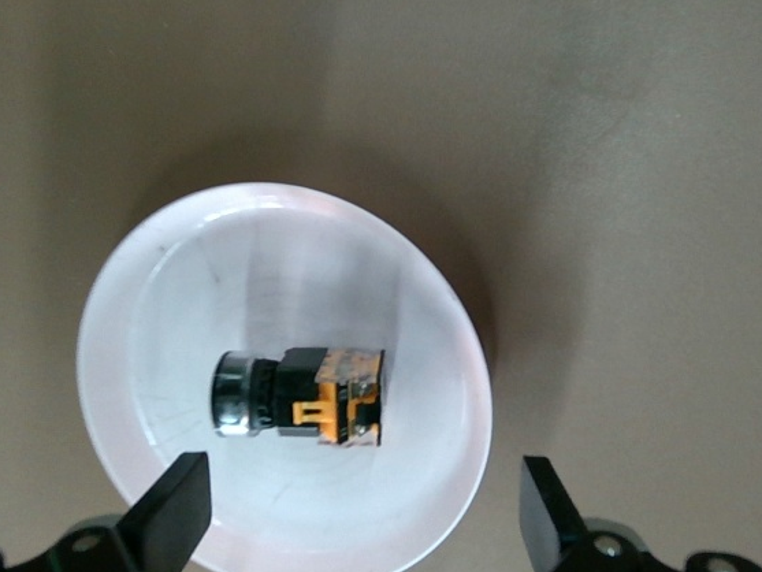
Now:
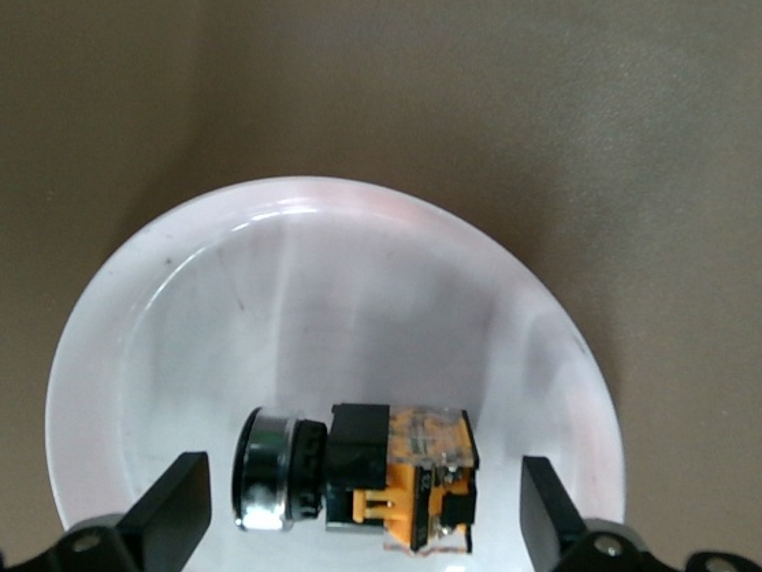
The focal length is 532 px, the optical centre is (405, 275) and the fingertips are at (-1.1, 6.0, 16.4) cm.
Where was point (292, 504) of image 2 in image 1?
[252, 415]
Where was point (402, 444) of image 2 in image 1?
[329, 370]
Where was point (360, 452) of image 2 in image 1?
[299, 377]
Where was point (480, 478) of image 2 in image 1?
[389, 392]
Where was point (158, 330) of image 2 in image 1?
[157, 299]
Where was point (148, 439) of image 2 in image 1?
[155, 383]
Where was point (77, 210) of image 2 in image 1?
[91, 212]
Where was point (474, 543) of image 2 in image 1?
[382, 438]
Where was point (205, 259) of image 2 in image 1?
[188, 245]
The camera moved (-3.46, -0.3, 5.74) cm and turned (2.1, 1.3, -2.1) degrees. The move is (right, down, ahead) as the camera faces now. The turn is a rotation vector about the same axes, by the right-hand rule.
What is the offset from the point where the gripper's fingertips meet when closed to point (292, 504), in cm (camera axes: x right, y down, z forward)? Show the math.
Same point in image 1: (252, 415)
Lens distortion: small
Corrected for the turn = (252, 415) rotated by (-2.1, -1.3, 2.1) degrees = (232, 431)
Parallax in y = 431 - 504 = -73 px
Pixels from centre = 431 - 275 = 156 px
Depth = (focal length · move down - pixels from centre · move ahead) / parallax = (532 · (-0.3) - 156 · 5.74) / (-73) = (-159.6 - 895.44) / (-73) = -1055.04 / (-73) = 14.5 cm
Right of the camera = (x - centre x) · depth / focal length = (292 - 405) · 14.5 / 532 = -3.1 cm
Down from the camera = (y - centre y) · depth / focal length = (504 - 275) · 14.5 / 532 = 6.2 cm
From the fingertips = (right, down, depth) - fingertips = (-3.1, 6.2, 14.5) - (-1.1, 6.0, 16.4) = (-2.0, 0.2, -1.9) cm
Between the fingers? maybe
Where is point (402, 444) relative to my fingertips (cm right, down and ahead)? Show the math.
Same point in image 1: (329, 370)
Lens distortion: small
Corrected for the turn = (329, 370) rotated by (-2.1, -1.3, 2.1) degrees = (312, 388)
Parallax in x = 312 - 402 = -90 px
Pixels from centre = 312 - 405 = -93 px
Depth = (focal length · move right - pixels from centre · move ahead) / parallax = (532 · (-3.46) - (-93) · 5.74) / (-90) = (-1840.72 - (-533.82)) / (-90) = -1306.9 / (-90) = 14.5 cm
Right of the camera = (x - centre x) · depth / focal length = (402 - 405) · 14.5 / 532 = -0.1 cm
Down from the camera = (y - centre y) · depth / focal length = (444 - 275) · 14.5 / 532 = 4.6 cm
From the fingertips = (right, down, depth) - fingertips = (-0.1, 4.6, 14.5) - (-1.1, 6.0, 16.4) = (1.0, -1.4, -1.9) cm
Between the fingers? maybe
